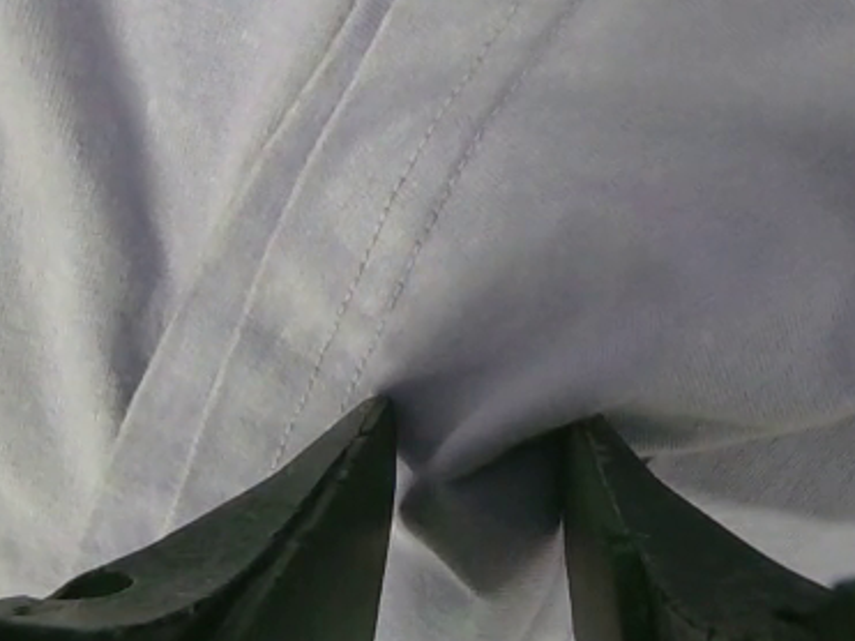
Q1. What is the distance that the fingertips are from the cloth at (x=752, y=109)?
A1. 65 mm

